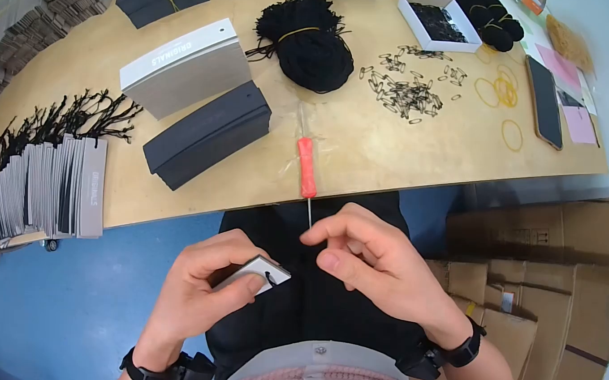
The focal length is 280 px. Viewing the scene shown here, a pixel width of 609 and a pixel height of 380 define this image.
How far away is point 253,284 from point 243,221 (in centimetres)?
27.0

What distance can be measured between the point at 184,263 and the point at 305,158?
16.4 cm

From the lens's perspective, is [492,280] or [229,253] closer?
[229,253]

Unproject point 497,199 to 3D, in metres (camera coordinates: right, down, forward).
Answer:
(0.721, 0.007, 0.843)

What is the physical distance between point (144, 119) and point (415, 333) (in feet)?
1.391

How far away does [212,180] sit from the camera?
29.4 cm

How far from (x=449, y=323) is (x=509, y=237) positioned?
72.2cm

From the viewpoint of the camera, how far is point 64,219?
0.253 m

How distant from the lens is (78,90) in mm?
311

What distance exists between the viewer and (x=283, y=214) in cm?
47.3

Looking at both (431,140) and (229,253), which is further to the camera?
(431,140)

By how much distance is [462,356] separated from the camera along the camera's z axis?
21.2 centimetres

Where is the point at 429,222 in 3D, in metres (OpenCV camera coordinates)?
(0.521, 0.119, 1.062)

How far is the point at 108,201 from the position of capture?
0.286m

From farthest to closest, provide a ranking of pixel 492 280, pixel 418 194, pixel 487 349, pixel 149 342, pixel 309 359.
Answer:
pixel 418 194
pixel 492 280
pixel 309 359
pixel 487 349
pixel 149 342

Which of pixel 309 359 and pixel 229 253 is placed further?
pixel 309 359

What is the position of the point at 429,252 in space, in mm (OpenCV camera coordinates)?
(487, 225, 966)

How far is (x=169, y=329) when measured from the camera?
19.4cm

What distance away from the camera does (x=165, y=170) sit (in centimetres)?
24.8

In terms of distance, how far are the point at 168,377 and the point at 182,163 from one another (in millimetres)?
231

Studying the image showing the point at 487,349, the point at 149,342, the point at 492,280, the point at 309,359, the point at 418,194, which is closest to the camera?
the point at 149,342

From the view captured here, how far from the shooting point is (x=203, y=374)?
0.230 metres

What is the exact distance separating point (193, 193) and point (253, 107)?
121 millimetres
